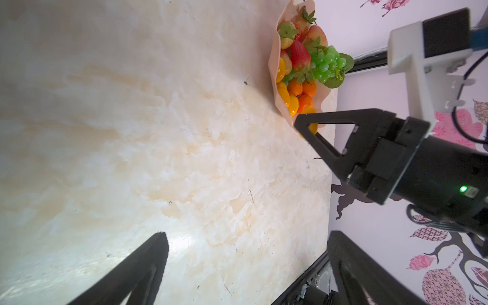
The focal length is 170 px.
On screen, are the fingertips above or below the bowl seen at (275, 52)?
Below.
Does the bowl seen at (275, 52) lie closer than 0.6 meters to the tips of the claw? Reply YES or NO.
YES.
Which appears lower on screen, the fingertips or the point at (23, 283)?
The point at (23, 283).
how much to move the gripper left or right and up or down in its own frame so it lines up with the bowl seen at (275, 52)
Right 0.046 meters / up 0.090 meters.
